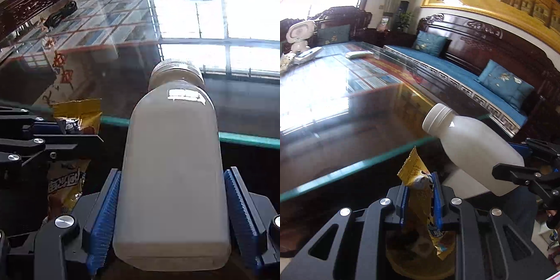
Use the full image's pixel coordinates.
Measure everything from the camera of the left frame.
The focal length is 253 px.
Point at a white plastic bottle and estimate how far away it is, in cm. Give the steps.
Pixel: (173, 164)
Edges: (122, 165), (222, 165)
Size in the image = 222 − 122 = 100 px
Physical size ≈ 4.5 cm
Depth = focal length × physical size ÷ size in the image = 253 × 4.5 ÷ 100 = 11.4 cm
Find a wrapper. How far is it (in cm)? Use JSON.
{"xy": [76, 114], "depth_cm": 20.2}
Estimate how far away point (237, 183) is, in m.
0.10
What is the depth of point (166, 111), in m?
0.13
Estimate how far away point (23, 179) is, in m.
0.13
